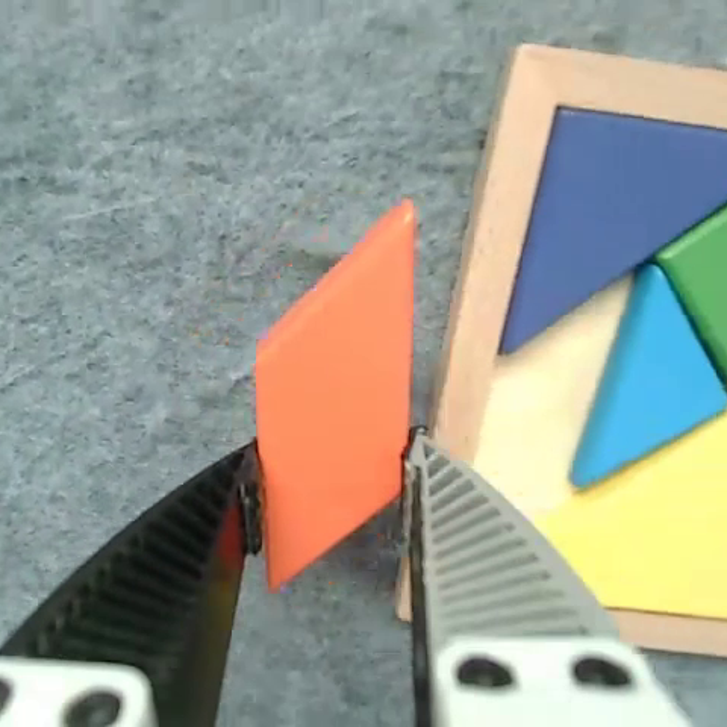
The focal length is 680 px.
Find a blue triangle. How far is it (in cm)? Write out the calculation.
Position in the image: (652, 380)
Endpoints: (603, 371), (720, 412)
Span in the image = sqrt((720 - 603)**2 + (412 - 371)**2) = 124 px
True span ~ 2.4 cm
Distance from the camera = focal length * true span / span in the image = 680 * 2.4 / 124 = 13.2 cm
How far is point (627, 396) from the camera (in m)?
0.137
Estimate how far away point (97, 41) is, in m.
0.130
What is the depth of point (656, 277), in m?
0.132
